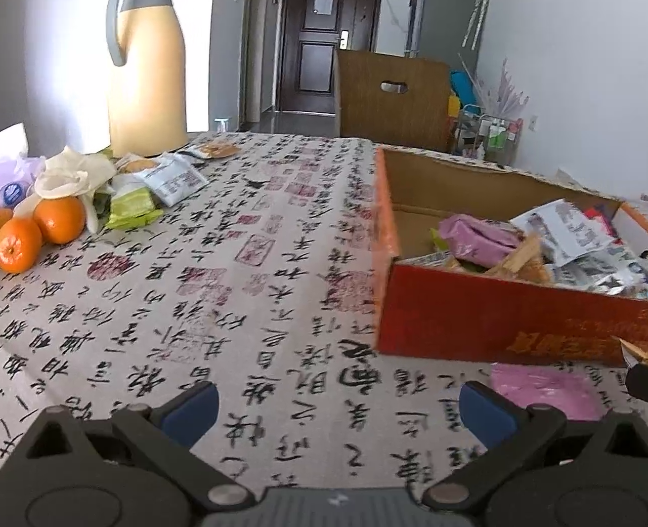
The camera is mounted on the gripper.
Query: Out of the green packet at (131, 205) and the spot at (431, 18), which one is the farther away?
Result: spot at (431, 18)
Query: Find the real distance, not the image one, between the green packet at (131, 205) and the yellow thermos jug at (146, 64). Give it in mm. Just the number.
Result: 276
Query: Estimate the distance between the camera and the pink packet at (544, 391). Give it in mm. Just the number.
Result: 184
